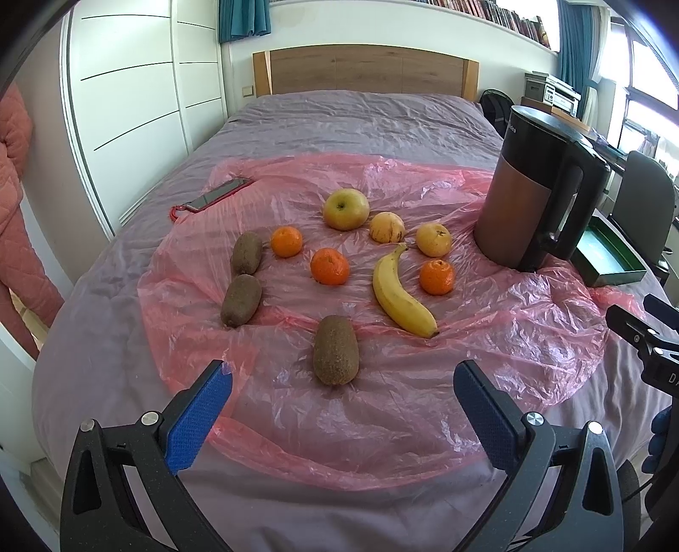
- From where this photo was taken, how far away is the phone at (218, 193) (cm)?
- The depth is 52.0 cm.
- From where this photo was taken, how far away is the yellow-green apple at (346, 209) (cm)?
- The depth is 37.5 cm.
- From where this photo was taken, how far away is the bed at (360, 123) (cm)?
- The depth is 92.2 cm.
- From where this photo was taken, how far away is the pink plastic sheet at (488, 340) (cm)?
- The depth is 23.8 cm.
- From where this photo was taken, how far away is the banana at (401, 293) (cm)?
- The depth is 27.5 cm.
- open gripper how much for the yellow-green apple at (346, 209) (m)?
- 0.072 m or so.
